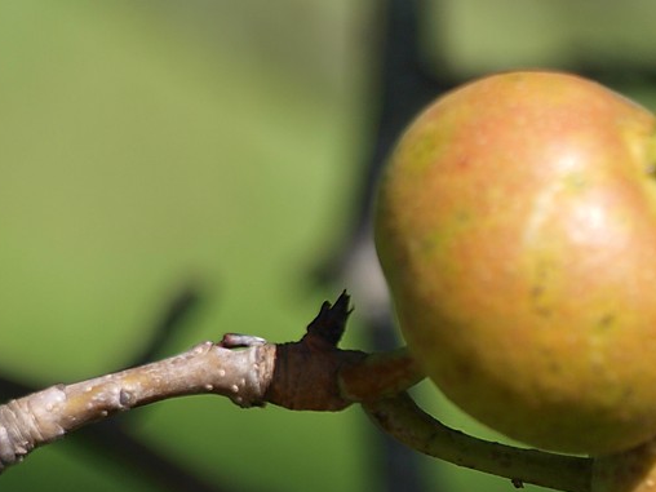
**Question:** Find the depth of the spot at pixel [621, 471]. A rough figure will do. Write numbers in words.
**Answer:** Twelve centimetres.

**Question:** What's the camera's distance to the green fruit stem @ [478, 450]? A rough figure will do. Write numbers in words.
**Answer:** Twelve centimetres.

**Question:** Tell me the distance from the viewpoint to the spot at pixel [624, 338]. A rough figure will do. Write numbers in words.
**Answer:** Eleven centimetres.

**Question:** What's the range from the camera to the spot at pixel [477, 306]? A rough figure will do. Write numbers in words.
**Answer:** Eleven centimetres.

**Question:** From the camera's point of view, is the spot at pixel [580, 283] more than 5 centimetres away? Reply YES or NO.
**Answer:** YES.

